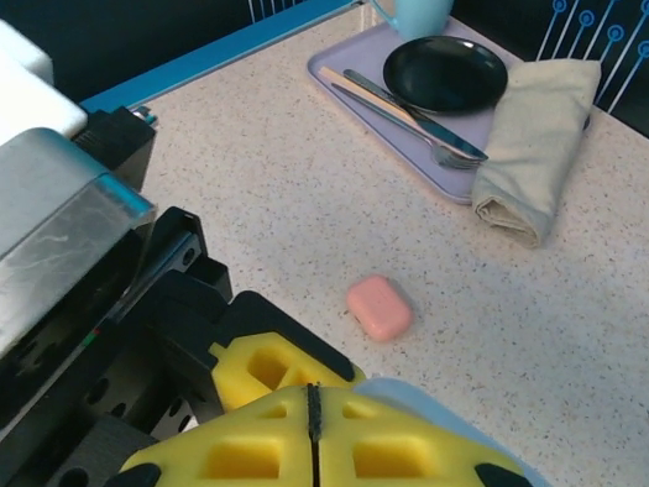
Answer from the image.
<question>depth of the tray at <338, 72>
(in cm)</question>
<answer>about 62.9cm</answer>
